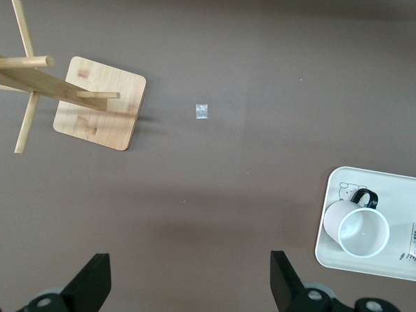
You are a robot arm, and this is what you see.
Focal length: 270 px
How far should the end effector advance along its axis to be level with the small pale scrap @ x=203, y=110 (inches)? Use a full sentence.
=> The small pale scrap @ x=203, y=110 lies ahead of the gripper tips, along the gripper axis, by 16.3 in.
